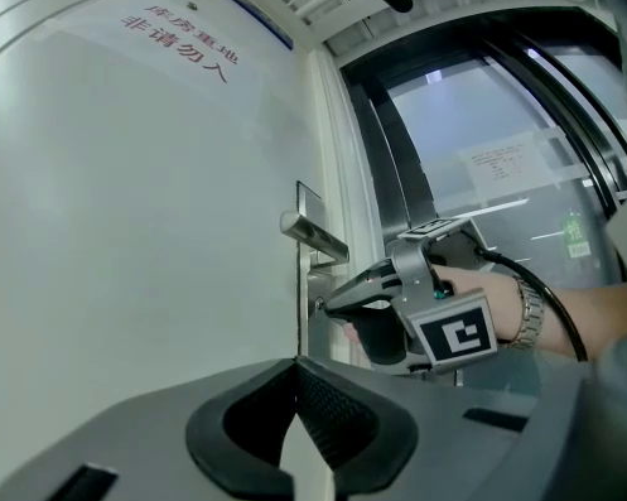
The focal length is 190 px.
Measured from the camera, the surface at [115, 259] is 9.1 cm away.
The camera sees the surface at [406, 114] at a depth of 76.8 cm.
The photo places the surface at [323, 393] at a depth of 7.8 cm.
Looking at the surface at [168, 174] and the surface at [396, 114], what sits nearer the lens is the surface at [168, 174].
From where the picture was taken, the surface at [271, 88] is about 30.6 cm away.
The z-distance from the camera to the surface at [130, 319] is 9.1 cm.
